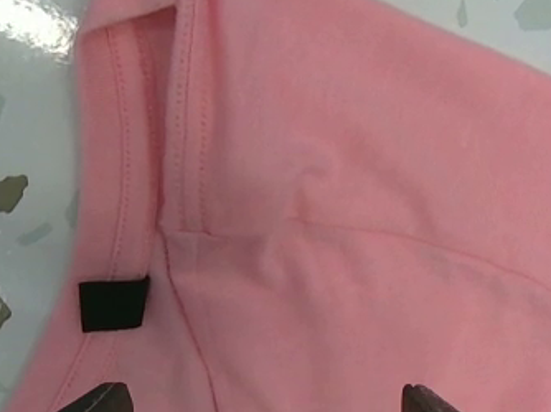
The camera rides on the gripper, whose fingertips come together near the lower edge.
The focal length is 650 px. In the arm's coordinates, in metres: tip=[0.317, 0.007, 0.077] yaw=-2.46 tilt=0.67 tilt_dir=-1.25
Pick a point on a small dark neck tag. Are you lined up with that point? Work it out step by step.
Small dark neck tag: pixel (111, 307)
Where the gripper would land if lowered straight down: (216, 323)
Offset right in the image ≈ -0.031 m
Offset up in the image ≈ 0.007 m
Image right, in the arm's axes = (cos(yaw), sin(yaw)) = (cos(-2.46), sin(-2.46)) = (-0.777, -0.630)
Image up, in the arm's axes = (-sin(yaw), cos(yaw)) = (0.630, -0.777)
Move = offset right * image right + offset up * image up = -0.031 * (-0.777, -0.630) + 0.007 * (0.630, -0.777) = (0.028, 0.014) m
Goal = tip + move = (0.317, 0.007) + (0.028, 0.014) = (0.345, 0.021) m
Length of the move = sqrt(0.028^2 + 0.014^2) = 0.031 m
Lined up (within 0.02 m)? 0.031 >= 0.02, so no
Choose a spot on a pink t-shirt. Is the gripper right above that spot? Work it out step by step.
Pink t-shirt: pixel (421, 205)
Where the gripper would land if lowered straight down: (216, 323)
Offset right in the image ≈ 0.074 m
Offset up in the image ≈ 0.037 m
Image right, in the arm's axes = (cos(yaw), sin(yaw)) = (cos(-2.46), sin(-2.46)) = (-0.777, -0.630)
Image up, in the arm's axes = (-sin(yaw), cos(yaw)) = (0.630, -0.777)
Move = offset right * image right + offset up * image up = 0.074 * (-0.777, -0.630) + 0.037 * (0.630, -0.777) = (-0.034, -0.075) m
Goal = tip + move = (0.317, 0.007) + (-0.034, -0.075) = (0.283, -0.068) m
Length of the move = sqrt((-0.034)^2 + (-0.075)^2) = 0.082 m
Lined up (within 0.02 m)? 0.082 >= 0.02, so no
